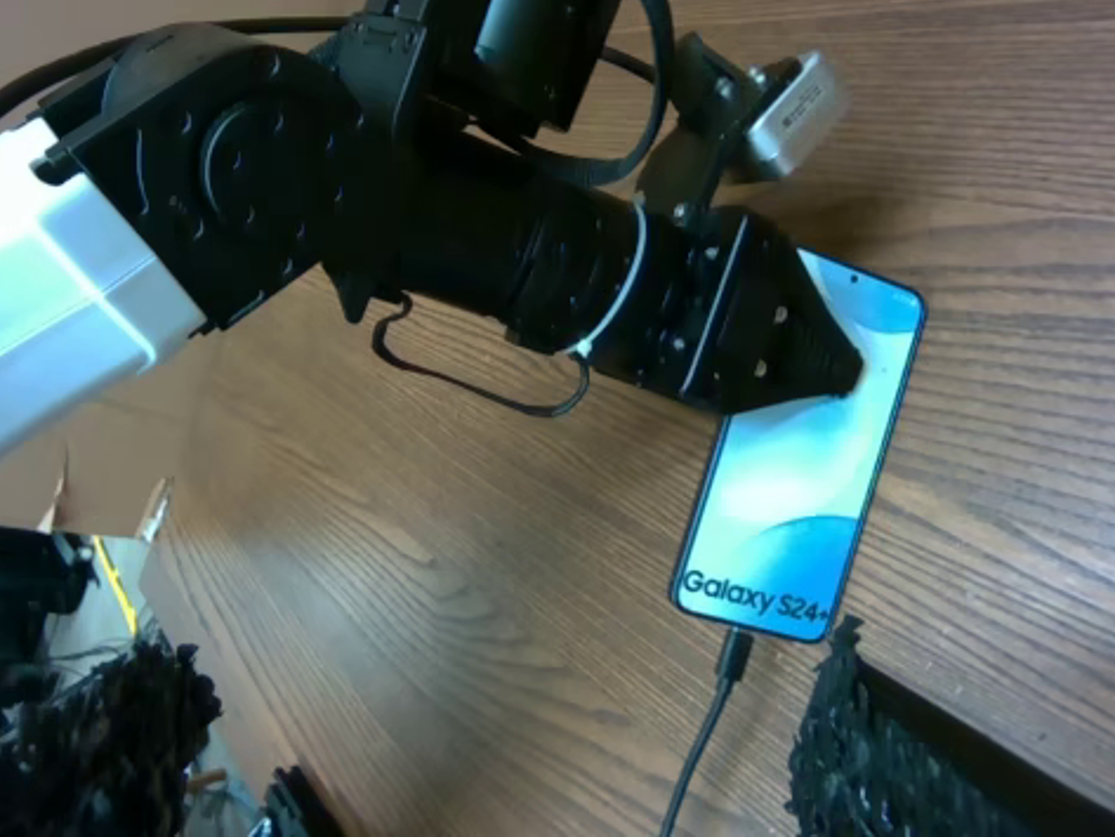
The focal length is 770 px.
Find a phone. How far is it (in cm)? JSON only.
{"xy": [800, 451], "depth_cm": 32.4}
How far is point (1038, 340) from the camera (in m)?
0.299
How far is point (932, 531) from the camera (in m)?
0.310
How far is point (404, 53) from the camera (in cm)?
21.7
